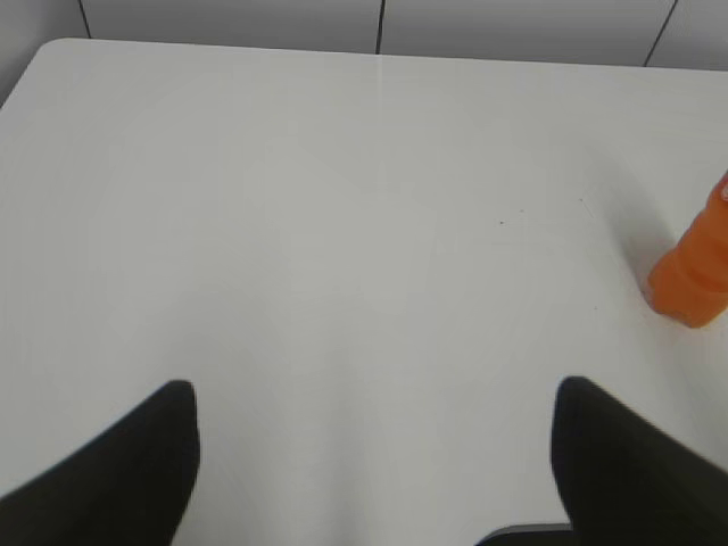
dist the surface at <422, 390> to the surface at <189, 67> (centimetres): 45.7
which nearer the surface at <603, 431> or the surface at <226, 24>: surface at <603, 431>
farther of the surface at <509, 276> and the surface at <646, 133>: surface at <646, 133>
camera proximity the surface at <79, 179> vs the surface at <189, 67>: surface at <79, 179>
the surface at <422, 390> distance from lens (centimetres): 38.2
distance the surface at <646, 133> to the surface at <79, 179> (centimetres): 57.1
